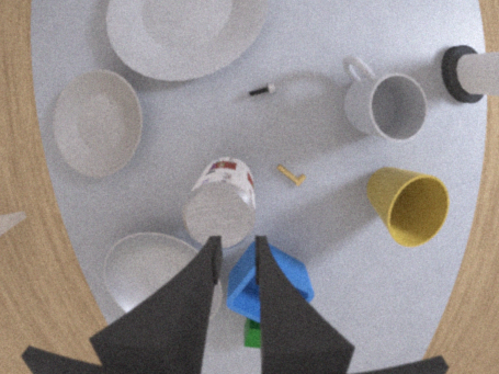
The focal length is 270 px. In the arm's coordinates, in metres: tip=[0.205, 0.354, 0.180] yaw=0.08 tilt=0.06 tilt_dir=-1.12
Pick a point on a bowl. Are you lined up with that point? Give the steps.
Bowl: pixel (147, 268)
Going straight down, the gripper lands at: (241, 197)
Gap right in the image ≈ -0.156 m
Gap up in the image ≈ -0.153 m
Image right, in the arm's axes = (cos(yaw), sin(yaw)) = (cos(0.08), sin(0.08)) = (0.997, 0.080)
Image up, in the arm's axes = (-sin(yaw), cos(yaw)) = (-0.080, 0.997)
Move = gap right × image right + gap up × image up = -0.156 × (0.997, 0.080) + (-0.153) × (-0.080, 0.997) = (-0.143, -0.165) m
New position = tip + move = (0.205, 0.354) + (-0.143, -0.165) = (0.062, 0.189) m
Distance to move = √((-0.143)² + (-0.165)²) = 0.218 m
Lined up (within 0.02 m)? 0.218 ≥ 0.02, so no
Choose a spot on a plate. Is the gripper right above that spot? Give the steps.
Plate: pixel (98, 123)
Going straight down, the gripper lands at: (241, 197)
Gap right in the image ≈ -0.195 m
Gap up in the image ≈ 0.071 m
Image right, in the arm's axes = (cos(yaw), sin(yaw)) = (cos(0.08), sin(0.08)) = (0.997, 0.080)
Image up, in the arm's axes = (-sin(yaw), cos(yaw)) = (-0.080, 0.997)
Move = gap right × image right + gap up × image up = -0.195 × (0.997, 0.080) + 0.071 × (-0.080, 0.997) = (-0.200, 0.055) m
New position = tip + move = (0.205, 0.354) + (-0.200, 0.055) = (0.005, 0.409) m
Distance to move = √((-0.200)² + 0.055²) = 0.207 m
Lined up (within 0.02 m)? 0.207 ≥ 0.02, so no
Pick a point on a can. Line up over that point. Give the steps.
Can: pixel (222, 204)
Going straight down, the gripper lands at: (241, 197)
Gap right in the image ≈ -0.018 m
Gap up in the image ≈ -0.007 m
Image right, in the arm's axes = (cos(yaw), sin(yaw)) = (cos(0.08), sin(0.08)) = (0.997, 0.080)
Image up, in the arm's axes = (-sin(yaw), cos(yaw)) = (-0.080, 0.997)
Move = gap right × image right + gap up × image up = -0.018 × (0.997, 0.080) + (-0.007) × (-0.080, 0.997) = (-0.017, -0.008) m
New position = tip + move = (0.205, 0.354) + (-0.017, -0.008) = (0.188, 0.346) m
Distance to move = √((-0.017)² + (-0.008)²) = 0.019 m
Lined up already (within 0.02 m)? 0.019 < 0.02, so yes
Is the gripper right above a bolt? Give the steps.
Bolt: pixel (264, 89)
Going straight down, the gripper lands at: (241, 197)
Gap right in the image ≈ 0.027 m
Gap up in the image ≈ 0.095 m
Image right, in the arm's axes = (cos(yaw), sin(yaw)) = (cos(0.08), sin(0.08)) = (0.997, 0.080)
Image up, in the arm's axes = (-sin(yaw), cos(yaw)) = (-0.080, 0.997)
Move = gap right × image right + gap up × image up = 0.027 × (0.997, 0.080) + 0.095 × (-0.080, 0.997) = (0.019, 0.097) m
New position = tip + move = (0.205, 0.354) + (0.019, 0.097) = (0.224, 0.451) m
Distance to move = √(0.019² + 0.097²) = 0.099 m
Lined up (within 0.02 m)? 0.099 ≥ 0.02, so no
